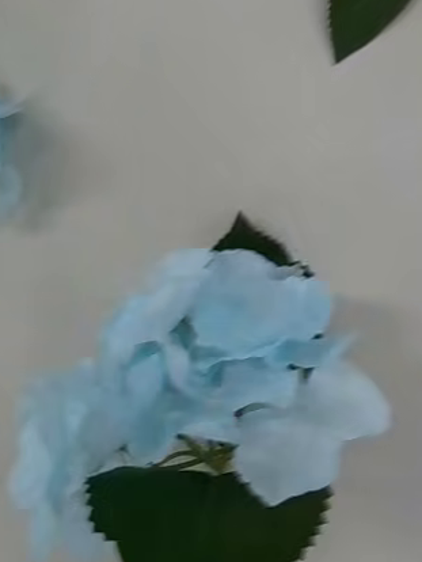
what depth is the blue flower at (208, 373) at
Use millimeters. 195 millimeters
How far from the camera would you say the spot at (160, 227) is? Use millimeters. 295 millimeters
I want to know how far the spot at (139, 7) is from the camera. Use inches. 11.5 inches
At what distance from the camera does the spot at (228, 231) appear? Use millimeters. 280 millimeters
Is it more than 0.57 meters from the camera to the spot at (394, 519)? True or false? false
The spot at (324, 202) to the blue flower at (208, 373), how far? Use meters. 0.112 meters
